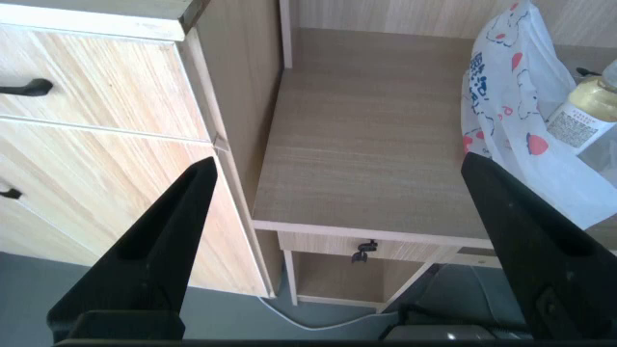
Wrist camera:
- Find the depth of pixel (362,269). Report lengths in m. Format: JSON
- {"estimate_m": 0.958}
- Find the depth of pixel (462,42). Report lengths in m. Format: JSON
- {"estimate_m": 0.644}
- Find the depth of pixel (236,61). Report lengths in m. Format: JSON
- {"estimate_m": 0.368}
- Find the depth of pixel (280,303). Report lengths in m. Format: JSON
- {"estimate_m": 1.006}
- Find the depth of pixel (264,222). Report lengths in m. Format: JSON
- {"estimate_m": 0.424}
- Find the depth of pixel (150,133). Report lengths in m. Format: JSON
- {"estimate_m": 0.355}
